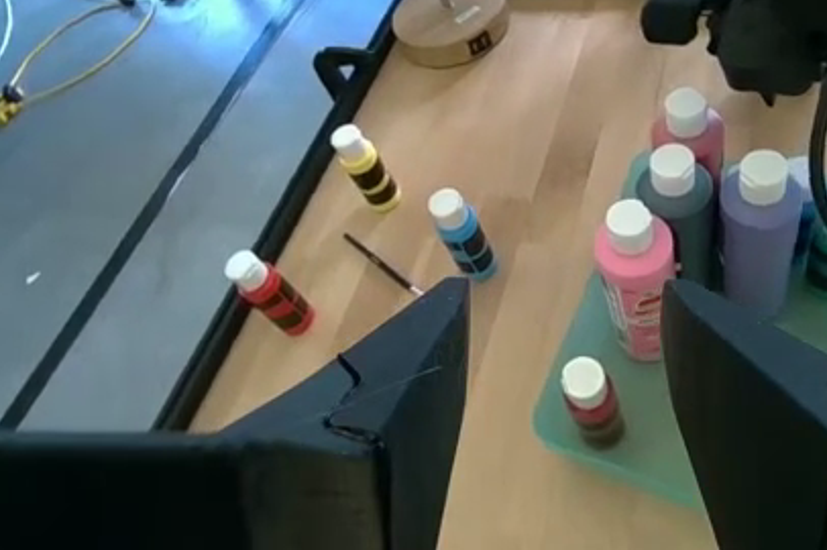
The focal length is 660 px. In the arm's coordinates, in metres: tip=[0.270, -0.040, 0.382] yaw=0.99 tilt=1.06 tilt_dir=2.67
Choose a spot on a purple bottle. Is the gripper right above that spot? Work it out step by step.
Purple bottle: pixel (762, 196)
Going straight down, the gripper lands: below the image
Error right in the image ~ 0.101 m
Error up in the image ~ 0.194 m
Image right, in the arm's axes = (cos(yaw), sin(yaw)) = (cos(0.99), sin(0.99)) = (0.549, 0.836)
Image up, in the arm's axes = (-sin(yaw), cos(yaw)) = (-0.836, 0.549)
Move = error right * image right + error up * image up = 0.101 * (0.549, 0.836) + 0.194 * (-0.836, 0.549) = (-0.107, 0.191) m
New position = tip + move = (0.270, -0.040) + (-0.107, 0.191) = (0.163, 0.151) m
Distance to move = sqrt((-0.107)**2 + 0.191**2) = 0.219 m
Lined up (within 0.02 m)? 0.219 >= 0.02, so no
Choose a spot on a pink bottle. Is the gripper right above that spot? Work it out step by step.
Pink bottle: pixel (634, 239)
Going straight down, the gripper lands: below the image
Error right in the image ~ 0.023 m
Error up in the image ~ 0.174 m
Image right, in the arm's axes = (cos(yaw), sin(yaw)) = (cos(0.99), sin(0.99)) = (0.549, 0.836)
Image up, in the arm's axes = (-sin(yaw), cos(yaw)) = (-0.836, 0.549)
Move = error right * image right + error up * image up = 0.023 * (0.549, 0.836) + 0.174 * (-0.836, 0.549) = (-0.133, 0.115) m
New position = tip + move = (0.270, -0.040) + (-0.133, 0.115) = (0.137, 0.075) m
Distance to move = sqrt((-0.133)**2 + 0.115**2) = 0.176 m
Lined up (within 0.02 m)? 0.176 >= 0.02, so no
